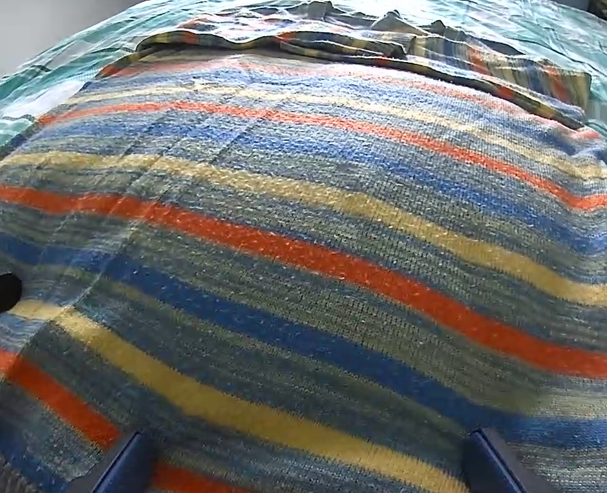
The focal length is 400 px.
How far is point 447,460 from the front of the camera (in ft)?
0.273

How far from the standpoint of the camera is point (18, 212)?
0.155 metres

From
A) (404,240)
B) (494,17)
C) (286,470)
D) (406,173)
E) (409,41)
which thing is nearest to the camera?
(286,470)

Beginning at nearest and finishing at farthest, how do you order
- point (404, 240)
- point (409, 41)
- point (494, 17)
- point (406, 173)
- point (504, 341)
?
point (504, 341), point (404, 240), point (406, 173), point (409, 41), point (494, 17)

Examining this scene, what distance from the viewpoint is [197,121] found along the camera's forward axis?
182 millimetres

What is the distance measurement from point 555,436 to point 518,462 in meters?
0.021

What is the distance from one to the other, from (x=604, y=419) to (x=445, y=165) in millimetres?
109

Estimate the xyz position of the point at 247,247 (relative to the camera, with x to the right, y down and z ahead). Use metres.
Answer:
(-0.017, 0.000, 0.123)

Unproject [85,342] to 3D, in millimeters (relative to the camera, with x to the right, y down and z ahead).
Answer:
(-65, 26, 103)

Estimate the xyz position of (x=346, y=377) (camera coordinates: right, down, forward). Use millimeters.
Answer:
(11, 33, 96)

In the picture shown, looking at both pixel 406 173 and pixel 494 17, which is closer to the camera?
pixel 406 173

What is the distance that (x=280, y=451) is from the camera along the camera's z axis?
85 millimetres

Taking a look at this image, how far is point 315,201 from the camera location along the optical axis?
0.134 meters

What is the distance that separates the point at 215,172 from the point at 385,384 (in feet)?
0.325

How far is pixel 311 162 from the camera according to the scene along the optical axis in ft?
0.492

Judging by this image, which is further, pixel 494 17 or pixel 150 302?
pixel 494 17

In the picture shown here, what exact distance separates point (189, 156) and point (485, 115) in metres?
0.153

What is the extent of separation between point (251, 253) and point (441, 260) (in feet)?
0.191

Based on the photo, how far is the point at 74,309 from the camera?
0.369 ft

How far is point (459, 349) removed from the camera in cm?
10.0

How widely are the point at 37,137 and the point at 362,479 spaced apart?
0.251 metres

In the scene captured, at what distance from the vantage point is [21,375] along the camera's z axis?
0.097 metres

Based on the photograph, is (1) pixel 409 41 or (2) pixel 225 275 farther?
(1) pixel 409 41
